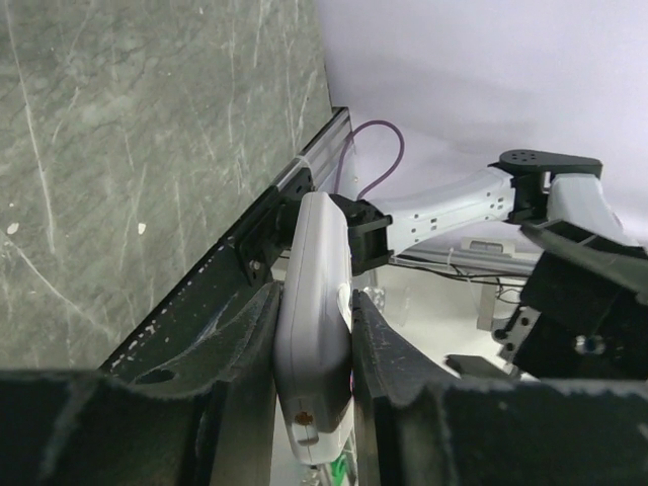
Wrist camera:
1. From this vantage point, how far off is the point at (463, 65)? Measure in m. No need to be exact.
0.66 meters
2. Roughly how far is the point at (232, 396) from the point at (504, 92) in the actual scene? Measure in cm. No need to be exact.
70 centimeters
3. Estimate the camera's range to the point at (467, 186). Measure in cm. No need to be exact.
56 centimeters
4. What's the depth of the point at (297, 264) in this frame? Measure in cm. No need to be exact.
15 centimeters
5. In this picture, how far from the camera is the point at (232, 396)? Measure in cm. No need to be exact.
7 centimeters
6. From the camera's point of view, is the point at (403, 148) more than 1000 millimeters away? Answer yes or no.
no
